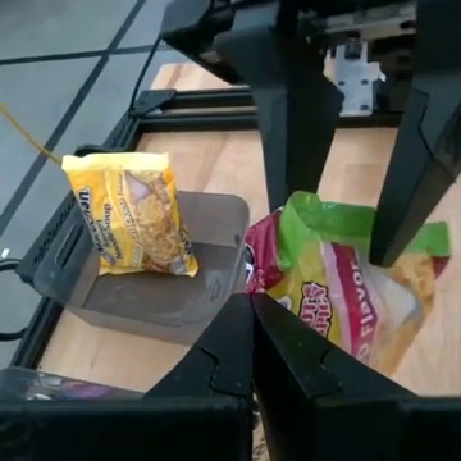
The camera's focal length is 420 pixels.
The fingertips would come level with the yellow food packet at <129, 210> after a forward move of 304 mm.
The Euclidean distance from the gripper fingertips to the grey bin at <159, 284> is 363 mm.
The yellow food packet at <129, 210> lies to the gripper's left.
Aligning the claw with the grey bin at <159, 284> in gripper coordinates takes 65 mm to the left and 156 mm down.
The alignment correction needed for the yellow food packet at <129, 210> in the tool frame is 89 mm to the left and 64 mm down.
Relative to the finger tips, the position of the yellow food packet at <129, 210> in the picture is higher.
